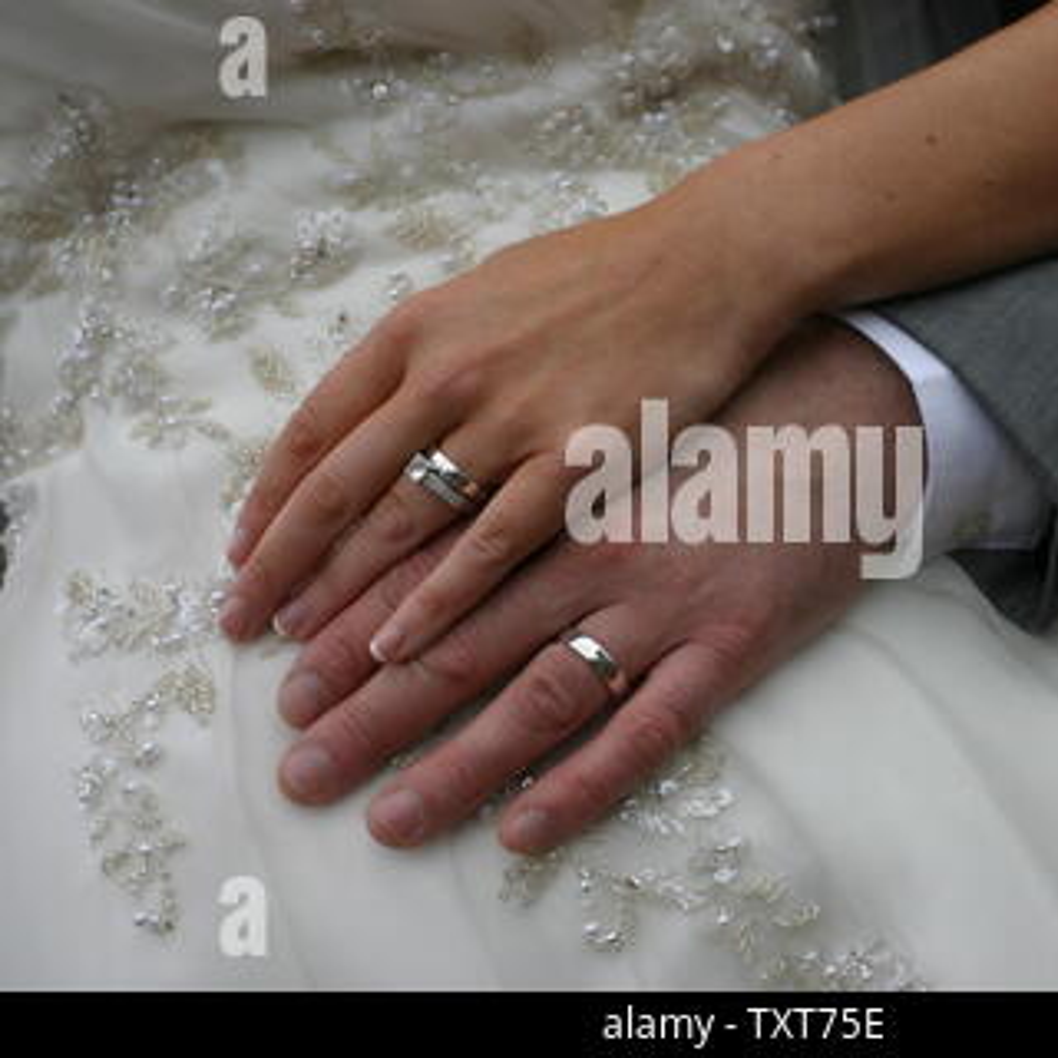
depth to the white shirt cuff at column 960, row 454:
615 millimetres.
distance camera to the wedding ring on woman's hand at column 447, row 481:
604 millimetres.
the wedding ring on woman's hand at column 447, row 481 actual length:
22 millimetres.
